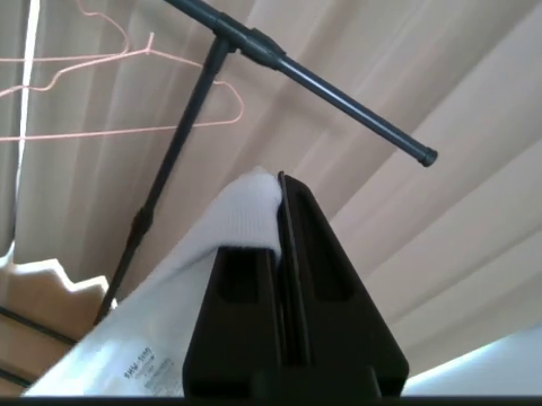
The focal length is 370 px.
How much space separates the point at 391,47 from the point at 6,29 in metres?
0.778

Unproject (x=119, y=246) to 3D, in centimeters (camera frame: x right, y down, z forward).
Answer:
(-51.3, 14.7, 120.3)

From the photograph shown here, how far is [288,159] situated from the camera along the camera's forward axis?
2.751ft

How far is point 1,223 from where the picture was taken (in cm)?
110.0

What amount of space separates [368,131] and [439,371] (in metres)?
0.889

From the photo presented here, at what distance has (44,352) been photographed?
3.697ft

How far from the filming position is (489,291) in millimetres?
970

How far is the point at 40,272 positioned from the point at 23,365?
0.337m

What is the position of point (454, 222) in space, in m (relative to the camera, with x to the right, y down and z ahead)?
(0.410, 0.045, 0.857)

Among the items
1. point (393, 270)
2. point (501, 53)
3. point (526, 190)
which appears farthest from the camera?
point (393, 270)

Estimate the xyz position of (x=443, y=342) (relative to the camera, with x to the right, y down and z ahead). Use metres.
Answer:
(0.513, 0.418, 1.136)

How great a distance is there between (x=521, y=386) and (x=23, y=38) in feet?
4.714

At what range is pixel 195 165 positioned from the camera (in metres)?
0.881

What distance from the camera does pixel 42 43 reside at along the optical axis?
2.430 ft

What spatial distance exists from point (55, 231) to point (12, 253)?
0.195 metres

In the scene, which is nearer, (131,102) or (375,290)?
(131,102)

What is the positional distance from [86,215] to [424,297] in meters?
0.983

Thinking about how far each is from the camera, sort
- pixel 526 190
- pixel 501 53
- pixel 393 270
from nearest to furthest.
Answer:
pixel 501 53 → pixel 526 190 → pixel 393 270

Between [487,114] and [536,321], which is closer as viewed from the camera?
[487,114]

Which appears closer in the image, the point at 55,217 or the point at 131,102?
the point at 131,102

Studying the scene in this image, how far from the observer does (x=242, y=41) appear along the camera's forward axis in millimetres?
416

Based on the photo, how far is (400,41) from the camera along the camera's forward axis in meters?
0.645

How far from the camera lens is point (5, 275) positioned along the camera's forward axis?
1210 mm
